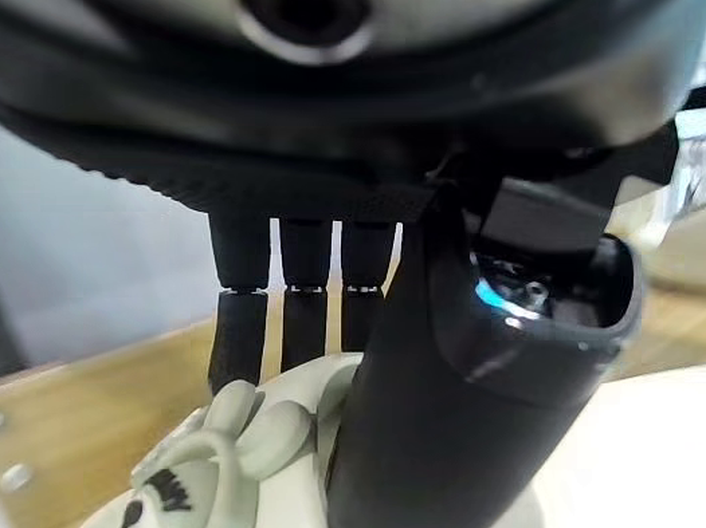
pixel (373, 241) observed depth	5.4 inches
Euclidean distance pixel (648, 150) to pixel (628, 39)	1.0 inches
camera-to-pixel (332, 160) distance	2.5 inches
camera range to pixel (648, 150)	2.6 inches
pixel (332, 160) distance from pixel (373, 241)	3.0 inches
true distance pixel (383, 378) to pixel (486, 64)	1.9 inches
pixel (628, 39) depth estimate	1.9 inches
